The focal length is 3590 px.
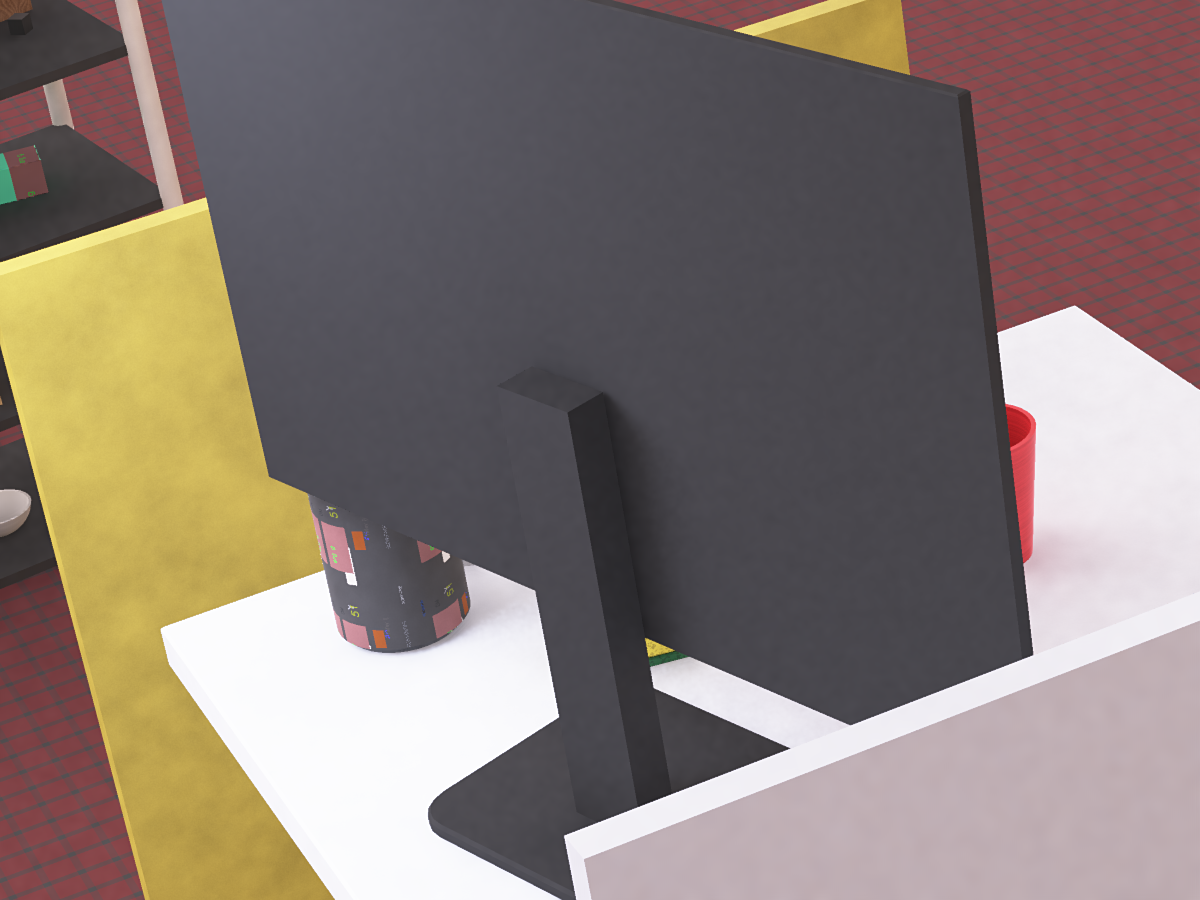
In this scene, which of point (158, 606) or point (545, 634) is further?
point (158, 606)

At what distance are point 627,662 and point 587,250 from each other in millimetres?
240

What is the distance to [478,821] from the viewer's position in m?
2.004

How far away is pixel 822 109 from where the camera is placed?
1622mm

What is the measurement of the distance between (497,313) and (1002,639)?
35.1 centimetres

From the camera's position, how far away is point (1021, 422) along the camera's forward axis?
7.104 feet

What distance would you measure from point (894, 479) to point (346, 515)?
1.748 ft

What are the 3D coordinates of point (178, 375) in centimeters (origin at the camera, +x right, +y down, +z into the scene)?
(-29.0, -5.1, 247.1)

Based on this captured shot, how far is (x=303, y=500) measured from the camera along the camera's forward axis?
8.365 ft

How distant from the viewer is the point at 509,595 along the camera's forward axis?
2.236 m

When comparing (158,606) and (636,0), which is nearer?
(158,606)

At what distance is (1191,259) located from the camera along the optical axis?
13.272ft

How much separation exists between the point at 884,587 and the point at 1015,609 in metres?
0.088

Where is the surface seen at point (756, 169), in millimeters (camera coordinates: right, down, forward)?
(73, -131, 1676)

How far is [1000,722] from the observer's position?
1.520 meters

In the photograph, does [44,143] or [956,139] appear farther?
[44,143]

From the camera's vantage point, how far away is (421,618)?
85.87 inches

